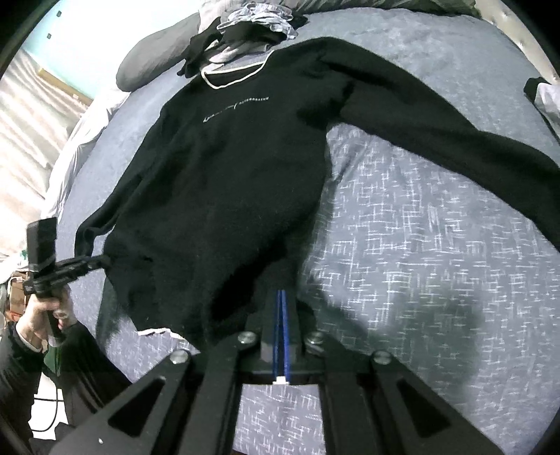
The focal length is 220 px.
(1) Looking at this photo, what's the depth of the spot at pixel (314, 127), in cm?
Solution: Approx. 22.7 cm.
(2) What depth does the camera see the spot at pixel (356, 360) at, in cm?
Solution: Approx. 6.9 cm.
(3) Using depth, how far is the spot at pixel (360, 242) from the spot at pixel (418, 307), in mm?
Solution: Approx. 71 mm.
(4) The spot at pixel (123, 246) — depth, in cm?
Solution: Approx. 25.5 cm.
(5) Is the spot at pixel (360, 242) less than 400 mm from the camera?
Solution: Yes.
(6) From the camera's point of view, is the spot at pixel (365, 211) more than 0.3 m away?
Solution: No.
